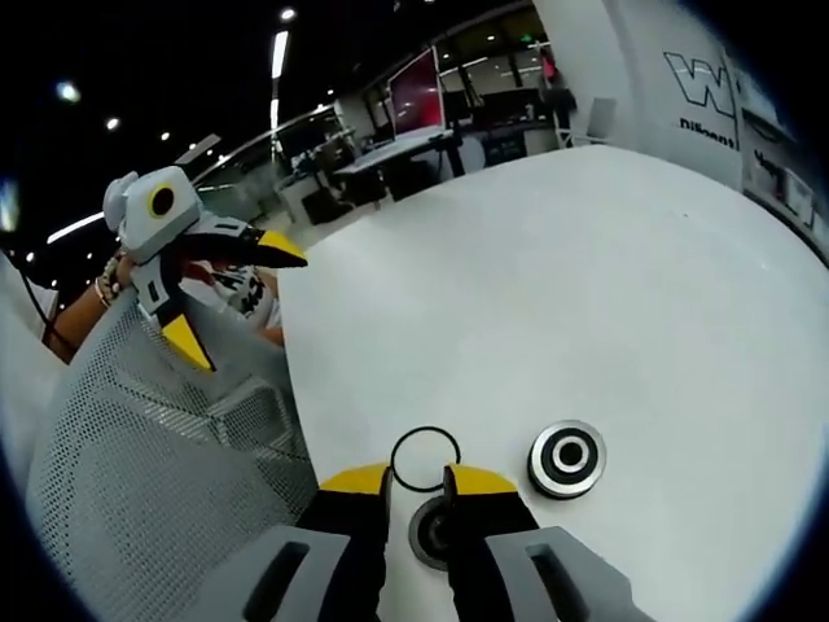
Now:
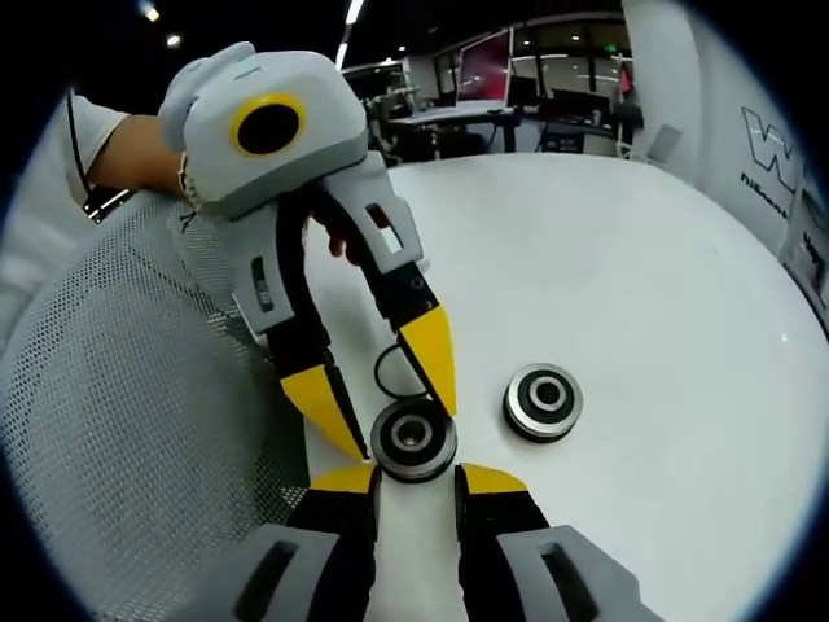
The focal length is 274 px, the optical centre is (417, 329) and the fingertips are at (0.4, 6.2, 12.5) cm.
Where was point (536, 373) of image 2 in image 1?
[558, 435]
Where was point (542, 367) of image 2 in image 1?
[561, 426]
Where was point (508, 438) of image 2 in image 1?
[534, 499]
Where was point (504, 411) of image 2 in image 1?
[529, 478]
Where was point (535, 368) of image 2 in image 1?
[555, 429]
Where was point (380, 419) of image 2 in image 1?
[414, 520]
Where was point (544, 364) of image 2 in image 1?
[563, 422]
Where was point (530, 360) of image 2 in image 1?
[548, 420]
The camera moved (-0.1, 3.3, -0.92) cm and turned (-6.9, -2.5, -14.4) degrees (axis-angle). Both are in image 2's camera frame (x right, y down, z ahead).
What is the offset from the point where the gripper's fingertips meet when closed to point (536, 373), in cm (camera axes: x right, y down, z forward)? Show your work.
In image 1: (558, 435)
Lens distortion: too large to triangulate
Depth ~ 13.4 cm
Right of the camera ~ 6.3 cm
Down from the camera ~ 2.4 cm
Offset = (right, down, depth) - fingertips = (6.3, 2.4, 13.4) - (0.4, 6.2, 12.5) = (5.9, -3.8, 0.9) cm
If I closed now, would that point be between the fingertips? no
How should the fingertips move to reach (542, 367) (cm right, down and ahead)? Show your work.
In image 1: (561, 426)
Lens distortion: too large to triangulate
Depth ~ 13.6 cm
Right of the camera ~ 6.7 cm
Down from the camera ~ 2.0 cm
Offset = (right, down, depth) - fingertips = (6.7, 2.0, 13.6) - (0.4, 6.2, 12.5) = (6.3, -4.2, 1.1) cm
If I closed now, would that point be between the fingertips? no
